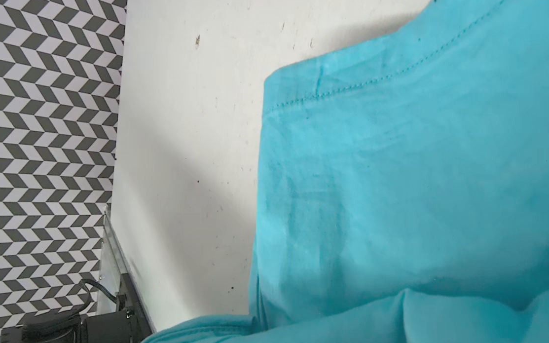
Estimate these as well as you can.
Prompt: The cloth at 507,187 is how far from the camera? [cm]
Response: 9.4 centimetres

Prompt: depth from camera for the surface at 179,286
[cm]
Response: 32.3 centimetres

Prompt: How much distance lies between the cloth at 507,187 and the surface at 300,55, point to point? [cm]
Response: 13.1 centimetres

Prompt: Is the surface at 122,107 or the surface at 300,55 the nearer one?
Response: the surface at 300,55

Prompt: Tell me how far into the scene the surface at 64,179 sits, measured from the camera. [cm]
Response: 60.1 centimetres

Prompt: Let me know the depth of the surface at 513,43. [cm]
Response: 9.2 centimetres

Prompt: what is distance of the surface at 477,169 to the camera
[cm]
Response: 10.0 centimetres

